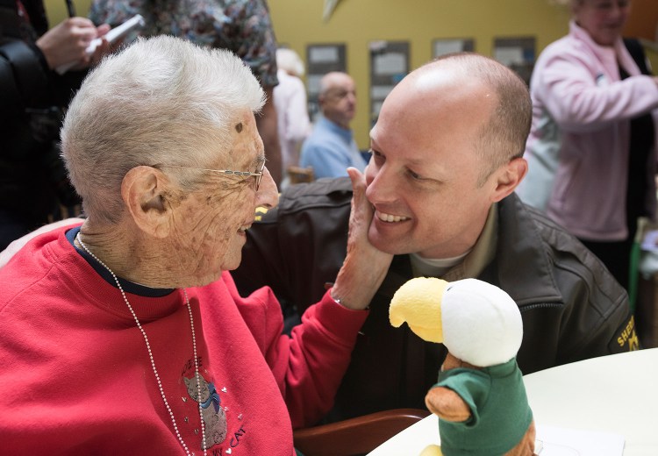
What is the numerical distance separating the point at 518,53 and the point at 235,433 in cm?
585

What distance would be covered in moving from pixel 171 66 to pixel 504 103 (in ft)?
2.59

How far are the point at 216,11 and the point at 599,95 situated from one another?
1.55m

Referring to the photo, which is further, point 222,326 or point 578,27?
point 578,27

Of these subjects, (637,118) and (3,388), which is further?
(637,118)

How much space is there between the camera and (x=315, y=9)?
644 centimetres

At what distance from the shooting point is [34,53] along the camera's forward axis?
1.71 metres

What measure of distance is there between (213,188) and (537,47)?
5.85 meters

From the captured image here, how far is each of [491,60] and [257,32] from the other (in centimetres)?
99

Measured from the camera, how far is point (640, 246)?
3.23 meters

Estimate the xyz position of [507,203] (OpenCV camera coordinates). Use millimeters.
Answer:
(467, -65, 1680)

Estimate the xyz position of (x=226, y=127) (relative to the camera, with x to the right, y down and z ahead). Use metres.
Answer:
(-0.18, -0.18, 1.13)

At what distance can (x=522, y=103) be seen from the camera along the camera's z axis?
155 cm

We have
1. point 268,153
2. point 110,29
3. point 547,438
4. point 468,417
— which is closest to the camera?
point 468,417

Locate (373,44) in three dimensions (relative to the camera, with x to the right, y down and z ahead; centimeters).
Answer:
(45, -187, 652)

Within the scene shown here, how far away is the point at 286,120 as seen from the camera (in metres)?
5.70

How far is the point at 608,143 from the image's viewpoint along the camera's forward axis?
2771mm

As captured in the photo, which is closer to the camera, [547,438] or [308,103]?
[547,438]

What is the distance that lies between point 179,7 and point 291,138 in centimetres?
349

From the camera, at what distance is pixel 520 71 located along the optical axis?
20.8 feet

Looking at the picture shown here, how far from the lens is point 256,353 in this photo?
55.6 inches

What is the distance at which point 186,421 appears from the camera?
3.92 ft

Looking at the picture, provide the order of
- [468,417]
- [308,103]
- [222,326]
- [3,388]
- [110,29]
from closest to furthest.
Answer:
[468,417], [3,388], [222,326], [110,29], [308,103]
